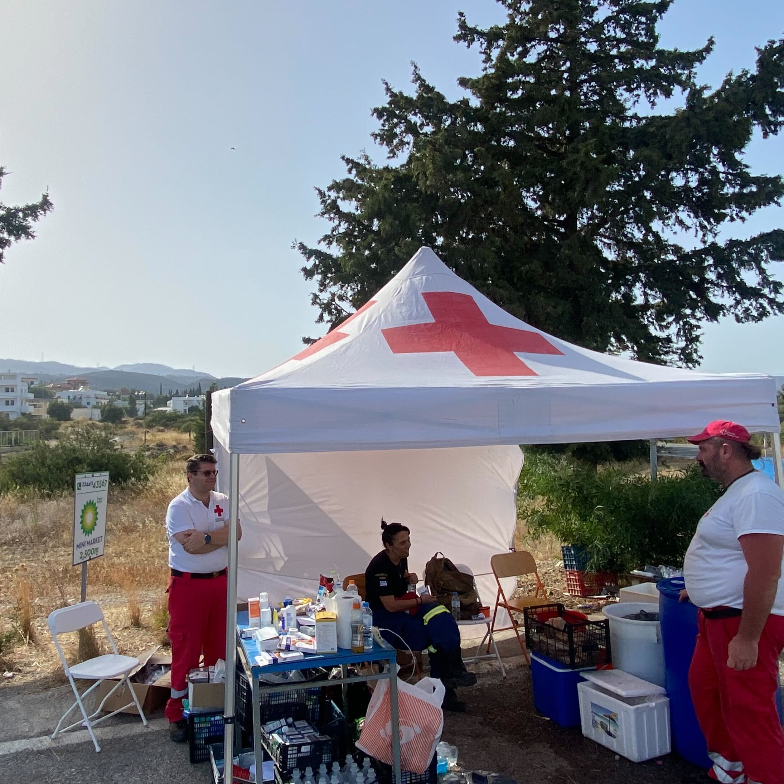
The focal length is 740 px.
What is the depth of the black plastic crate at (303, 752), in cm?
361.3
